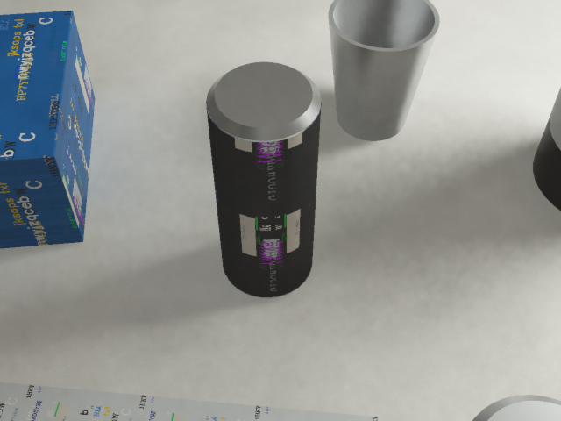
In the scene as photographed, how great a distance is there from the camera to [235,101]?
0.337m

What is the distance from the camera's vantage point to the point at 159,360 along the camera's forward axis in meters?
0.403

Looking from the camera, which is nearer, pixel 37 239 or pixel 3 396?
pixel 3 396

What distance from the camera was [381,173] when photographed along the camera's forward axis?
491 mm

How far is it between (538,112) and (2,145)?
1.172 feet

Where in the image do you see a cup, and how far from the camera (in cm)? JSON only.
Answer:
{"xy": [377, 72], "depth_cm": 45.3}

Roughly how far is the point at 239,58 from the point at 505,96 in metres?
0.198

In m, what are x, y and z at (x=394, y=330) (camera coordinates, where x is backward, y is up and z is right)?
(-0.415, -0.067, 0.063)

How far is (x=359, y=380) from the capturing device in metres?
0.396

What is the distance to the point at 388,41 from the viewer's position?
19.87 inches

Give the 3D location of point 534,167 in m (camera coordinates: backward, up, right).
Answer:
(-0.489, 0.028, 0.167)

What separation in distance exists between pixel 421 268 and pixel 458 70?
0.187 meters

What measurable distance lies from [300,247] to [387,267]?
0.070 metres

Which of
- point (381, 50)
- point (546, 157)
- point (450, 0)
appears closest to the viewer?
point (381, 50)

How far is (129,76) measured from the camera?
21.75 inches

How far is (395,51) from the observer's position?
1.437 ft

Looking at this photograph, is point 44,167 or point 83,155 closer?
point 44,167

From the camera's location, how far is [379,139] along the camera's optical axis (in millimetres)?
508
